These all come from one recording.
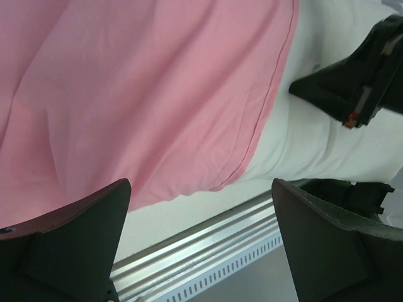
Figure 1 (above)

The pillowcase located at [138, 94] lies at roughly 242 mm from the camera.
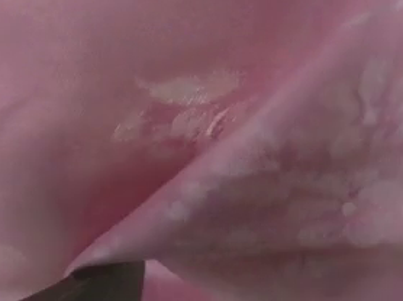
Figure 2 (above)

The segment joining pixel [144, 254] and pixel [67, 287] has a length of 20 mm.
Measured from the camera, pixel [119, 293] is 129 mm away.
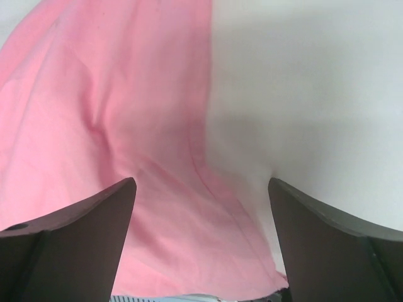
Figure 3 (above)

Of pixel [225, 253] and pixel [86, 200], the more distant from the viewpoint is pixel [225, 253].
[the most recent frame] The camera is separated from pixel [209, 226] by 156 mm.
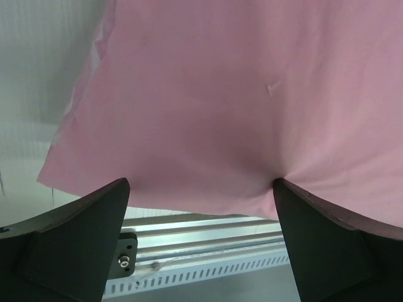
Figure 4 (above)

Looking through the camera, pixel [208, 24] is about 139 mm away.
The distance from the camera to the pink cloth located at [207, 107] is 155 mm.
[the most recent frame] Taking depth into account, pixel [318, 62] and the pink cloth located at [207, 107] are 73 mm apart.
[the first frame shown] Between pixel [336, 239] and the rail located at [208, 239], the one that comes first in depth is pixel [336, 239].
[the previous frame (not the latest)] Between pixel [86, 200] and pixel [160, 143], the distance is 69 mm.
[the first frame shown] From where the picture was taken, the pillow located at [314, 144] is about 338 mm away.
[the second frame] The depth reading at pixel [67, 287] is 114 mm.
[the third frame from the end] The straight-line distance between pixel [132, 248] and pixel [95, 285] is 14 mm.
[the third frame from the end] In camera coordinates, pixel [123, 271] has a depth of 133 mm.
